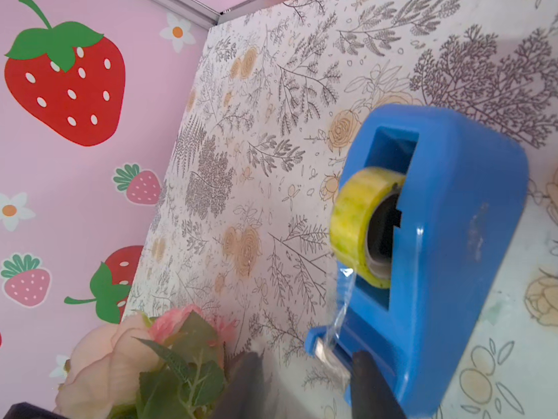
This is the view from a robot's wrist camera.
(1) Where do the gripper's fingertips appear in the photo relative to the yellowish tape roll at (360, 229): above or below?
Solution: below
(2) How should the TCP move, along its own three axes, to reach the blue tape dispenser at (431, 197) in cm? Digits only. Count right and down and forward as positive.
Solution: (4.2, -3.1, 3.9)
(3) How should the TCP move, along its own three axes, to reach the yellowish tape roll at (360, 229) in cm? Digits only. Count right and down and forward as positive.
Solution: (1.8, -1.9, 3.9)
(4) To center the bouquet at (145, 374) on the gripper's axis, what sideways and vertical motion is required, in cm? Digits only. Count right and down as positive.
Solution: (-11.6, 13.6)
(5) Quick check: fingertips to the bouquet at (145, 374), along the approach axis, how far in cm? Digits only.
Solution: 9.6
